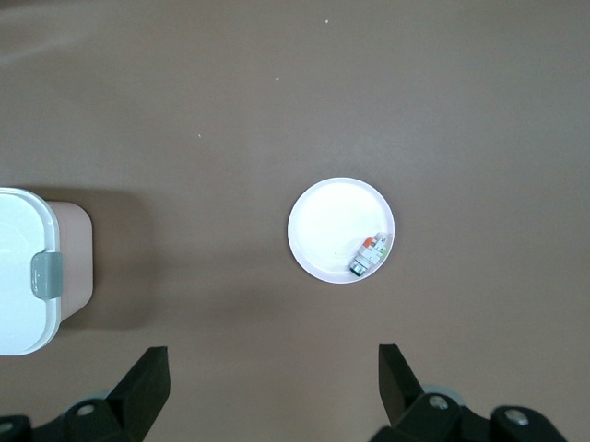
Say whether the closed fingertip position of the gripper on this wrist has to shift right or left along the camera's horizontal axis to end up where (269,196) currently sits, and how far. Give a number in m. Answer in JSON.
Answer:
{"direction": "left", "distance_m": 0.038}

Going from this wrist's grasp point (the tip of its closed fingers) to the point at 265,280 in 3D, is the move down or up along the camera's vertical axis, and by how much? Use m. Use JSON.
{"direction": "down", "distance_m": 0.045}

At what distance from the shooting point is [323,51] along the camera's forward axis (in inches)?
24.03

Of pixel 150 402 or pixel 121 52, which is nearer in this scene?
pixel 150 402

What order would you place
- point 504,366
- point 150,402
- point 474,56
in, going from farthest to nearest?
point 504,366, point 474,56, point 150,402

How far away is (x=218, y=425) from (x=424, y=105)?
693 mm

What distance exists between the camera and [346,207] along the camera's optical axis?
627 millimetres

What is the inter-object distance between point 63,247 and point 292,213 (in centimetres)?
35.3

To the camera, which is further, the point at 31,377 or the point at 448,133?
the point at 31,377

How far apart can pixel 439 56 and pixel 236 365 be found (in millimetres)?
656

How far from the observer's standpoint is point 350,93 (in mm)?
615

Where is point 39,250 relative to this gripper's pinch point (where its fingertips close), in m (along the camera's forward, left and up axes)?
(0.324, 0.345, 0.020)

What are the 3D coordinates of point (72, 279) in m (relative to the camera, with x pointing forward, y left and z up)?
(0.558, 0.354, -0.090)

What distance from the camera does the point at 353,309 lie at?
0.64 metres

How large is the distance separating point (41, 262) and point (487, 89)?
749mm

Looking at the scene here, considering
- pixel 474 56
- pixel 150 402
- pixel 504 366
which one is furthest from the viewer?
pixel 504 366

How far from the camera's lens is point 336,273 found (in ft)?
2.07

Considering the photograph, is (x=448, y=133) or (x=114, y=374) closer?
(x=448, y=133)

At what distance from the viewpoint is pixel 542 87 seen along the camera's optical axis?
0.61 metres

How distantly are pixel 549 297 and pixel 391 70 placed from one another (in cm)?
49.5

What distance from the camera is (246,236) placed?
0.64 metres

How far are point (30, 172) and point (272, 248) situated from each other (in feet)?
1.49

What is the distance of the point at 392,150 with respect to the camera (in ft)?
2.04

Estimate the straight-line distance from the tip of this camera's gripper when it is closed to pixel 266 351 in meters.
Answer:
0.52

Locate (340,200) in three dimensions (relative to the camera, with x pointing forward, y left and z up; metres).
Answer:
(0.626, -0.076, 0.039)

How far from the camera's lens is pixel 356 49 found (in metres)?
0.61

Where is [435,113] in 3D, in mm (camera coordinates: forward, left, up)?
(615, -240, 189)
